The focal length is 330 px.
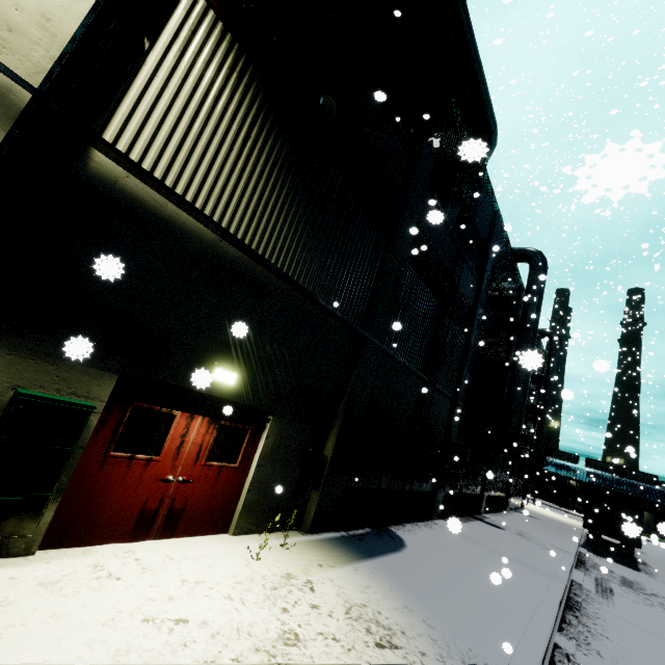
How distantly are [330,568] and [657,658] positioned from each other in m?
8.24

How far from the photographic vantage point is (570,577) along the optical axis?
40.1ft

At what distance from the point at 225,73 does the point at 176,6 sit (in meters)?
0.93

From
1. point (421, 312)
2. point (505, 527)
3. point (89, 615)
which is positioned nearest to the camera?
point (89, 615)

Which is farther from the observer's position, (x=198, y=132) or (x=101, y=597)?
(x=198, y=132)

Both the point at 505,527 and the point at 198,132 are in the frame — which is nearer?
the point at 198,132

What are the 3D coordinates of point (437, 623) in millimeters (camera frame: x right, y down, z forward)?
(1733, 4790, 5465)

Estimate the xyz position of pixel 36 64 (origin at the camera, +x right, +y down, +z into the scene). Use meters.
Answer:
(-3.14, -2.84, 3.53)

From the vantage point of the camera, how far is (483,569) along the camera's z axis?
9117mm

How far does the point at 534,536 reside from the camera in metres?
17.4

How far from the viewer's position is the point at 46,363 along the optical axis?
13.0 feet

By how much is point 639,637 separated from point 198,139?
15148 millimetres

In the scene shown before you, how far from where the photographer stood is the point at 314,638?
4.16 metres

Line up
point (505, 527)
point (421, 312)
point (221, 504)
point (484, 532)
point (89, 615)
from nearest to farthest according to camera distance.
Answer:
point (89, 615) < point (221, 504) < point (421, 312) < point (484, 532) < point (505, 527)

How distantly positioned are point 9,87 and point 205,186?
2.28m

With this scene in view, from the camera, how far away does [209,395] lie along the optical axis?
18.9ft

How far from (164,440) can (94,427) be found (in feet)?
3.57

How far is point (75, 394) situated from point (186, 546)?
305 centimetres

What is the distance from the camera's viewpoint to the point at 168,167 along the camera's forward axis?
15.9 feet

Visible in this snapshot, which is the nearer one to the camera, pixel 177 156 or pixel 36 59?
pixel 36 59

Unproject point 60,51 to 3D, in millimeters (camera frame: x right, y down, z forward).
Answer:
(-2997, -3101, 3668)

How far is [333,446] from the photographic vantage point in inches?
317

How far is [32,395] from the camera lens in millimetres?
3709
